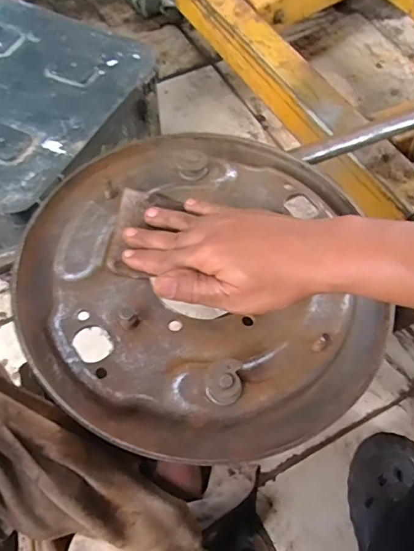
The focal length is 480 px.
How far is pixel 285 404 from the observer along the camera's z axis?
1.138 ft

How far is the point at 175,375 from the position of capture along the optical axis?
0.35 meters

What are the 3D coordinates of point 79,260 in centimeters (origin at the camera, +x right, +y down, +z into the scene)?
(-10.4, -1.2, 39.2)

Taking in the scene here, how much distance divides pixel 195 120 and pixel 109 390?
794 millimetres

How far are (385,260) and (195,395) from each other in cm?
15.7

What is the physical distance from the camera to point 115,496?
0.37 m

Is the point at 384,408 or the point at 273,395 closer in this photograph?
the point at 273,395

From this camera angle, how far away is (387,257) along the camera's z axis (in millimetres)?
311

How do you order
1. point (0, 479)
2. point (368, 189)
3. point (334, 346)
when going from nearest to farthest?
point (0, 479) < point (334, 346) < point (368, 189)

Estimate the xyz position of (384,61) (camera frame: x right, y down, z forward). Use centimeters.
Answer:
(38.6, -46.5, 109.0)

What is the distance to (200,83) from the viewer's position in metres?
1.05

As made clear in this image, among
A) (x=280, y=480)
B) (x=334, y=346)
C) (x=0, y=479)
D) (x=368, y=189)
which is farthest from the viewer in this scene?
(x=368, y=189)

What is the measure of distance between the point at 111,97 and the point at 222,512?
589 mm

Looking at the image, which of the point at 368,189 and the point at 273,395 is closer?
the point at 273,395

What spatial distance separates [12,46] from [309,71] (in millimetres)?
476

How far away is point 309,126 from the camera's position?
80.5 cm

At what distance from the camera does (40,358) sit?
1.177ft

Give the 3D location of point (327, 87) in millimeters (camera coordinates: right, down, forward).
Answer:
(195, -304, 807)

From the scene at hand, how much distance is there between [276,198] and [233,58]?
21.97 inches

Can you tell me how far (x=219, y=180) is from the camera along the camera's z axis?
44.7cm

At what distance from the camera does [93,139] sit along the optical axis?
0.69 meters

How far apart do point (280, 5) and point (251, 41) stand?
127 millimetres
